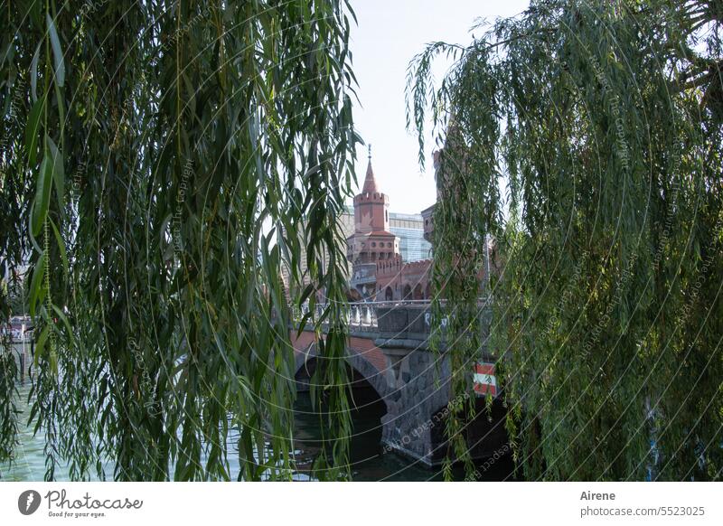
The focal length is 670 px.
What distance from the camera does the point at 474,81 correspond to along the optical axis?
11.7 ft

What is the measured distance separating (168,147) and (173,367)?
56cm

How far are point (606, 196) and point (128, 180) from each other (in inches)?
78.9

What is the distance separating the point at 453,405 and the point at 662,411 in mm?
1067

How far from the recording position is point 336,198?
170 centimetres

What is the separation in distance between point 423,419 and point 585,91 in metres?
8.33

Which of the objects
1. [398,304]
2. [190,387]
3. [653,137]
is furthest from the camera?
[398,304]

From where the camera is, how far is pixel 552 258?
336 cm

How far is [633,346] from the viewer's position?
304cm

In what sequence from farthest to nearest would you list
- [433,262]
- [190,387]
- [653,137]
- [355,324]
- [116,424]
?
[355,324] > [433,262] > [653,137] > [116,424] > [190,387]

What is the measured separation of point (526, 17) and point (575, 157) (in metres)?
0.92

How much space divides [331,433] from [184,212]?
66 cm

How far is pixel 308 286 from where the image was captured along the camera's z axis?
166 cm

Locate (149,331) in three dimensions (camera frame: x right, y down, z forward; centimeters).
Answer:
(-58, 19, 181)

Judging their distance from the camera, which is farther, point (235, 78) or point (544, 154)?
point (544, 154)

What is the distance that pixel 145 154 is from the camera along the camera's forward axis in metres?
1.87

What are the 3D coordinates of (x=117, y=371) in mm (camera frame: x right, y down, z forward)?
(-683, 302, 1862)

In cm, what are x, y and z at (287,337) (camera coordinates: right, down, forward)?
(-17, 17, 155)

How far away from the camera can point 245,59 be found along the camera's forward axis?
65.2 inches

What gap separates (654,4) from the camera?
127 inches

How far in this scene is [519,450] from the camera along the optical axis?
3.90 meters

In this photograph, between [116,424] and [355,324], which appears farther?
[355,324]

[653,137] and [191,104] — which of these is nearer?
[191,104]
